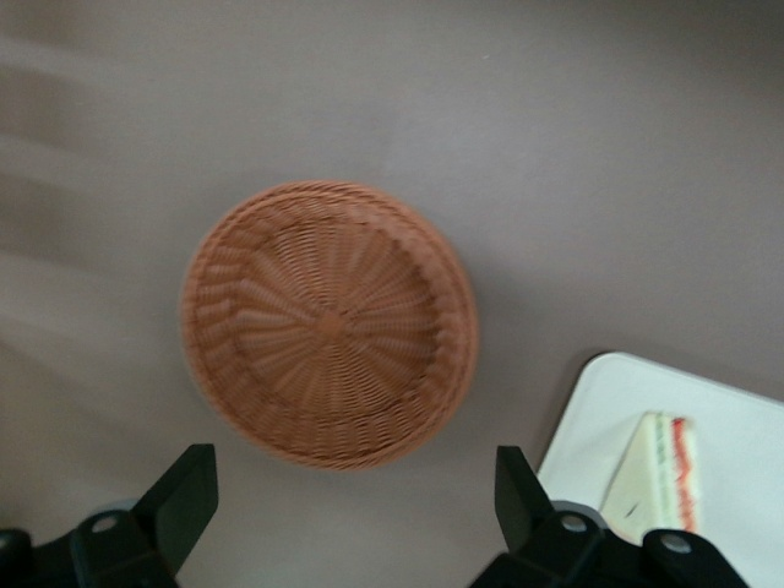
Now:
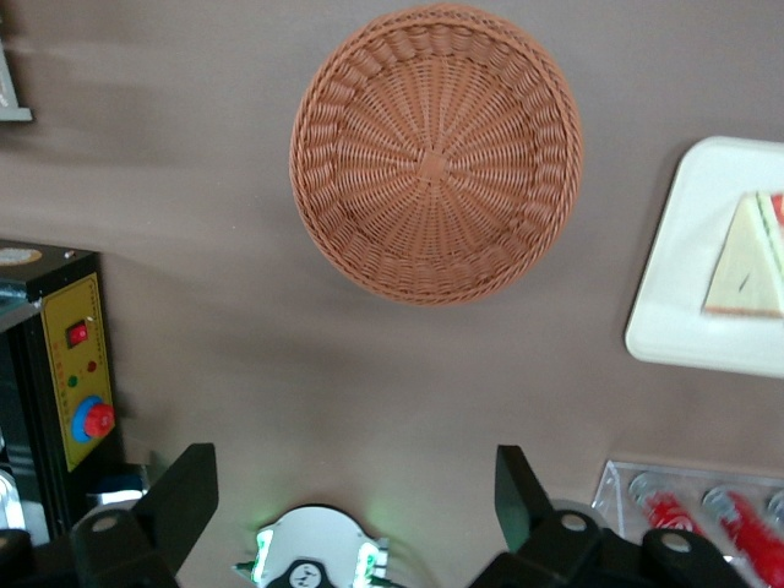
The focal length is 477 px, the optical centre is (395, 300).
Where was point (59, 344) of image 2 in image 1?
out of view
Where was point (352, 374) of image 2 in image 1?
[222, 511]
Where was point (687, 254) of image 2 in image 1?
[585, 460]
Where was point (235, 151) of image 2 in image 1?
[142, 266]
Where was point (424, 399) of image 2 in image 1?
[294, 554]
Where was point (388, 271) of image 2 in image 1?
[267, 420]
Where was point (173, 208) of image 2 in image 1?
[69, 307]
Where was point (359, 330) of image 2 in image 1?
[237, 467]
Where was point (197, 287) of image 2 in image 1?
[78, 389]
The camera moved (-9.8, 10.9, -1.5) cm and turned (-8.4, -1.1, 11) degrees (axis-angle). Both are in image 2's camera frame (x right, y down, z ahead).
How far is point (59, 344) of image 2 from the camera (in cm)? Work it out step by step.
Same point in image 1: out of view, so can't triangulate
Estimated depth: about 53.2 cm
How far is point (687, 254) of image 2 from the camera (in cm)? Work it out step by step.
Same point in image 1: (585, 460)
Lens distortion: small
Without the rotation = (585, 460) rotated by (8.4, 1.1, -11) degrees = (609, 348)
Disparity in y = 348 - 254 = 94 px
Pixels from centre = 348 - 300 = 48 px
Depth = (focal length * move down - pixels from centre * move ahead) / disparity = (477 * 10.9 - 48 * (-1.5)) / 94 = (5199.3 - (-72)) / 94 = 5271.3 / 94 = 56.1 cm
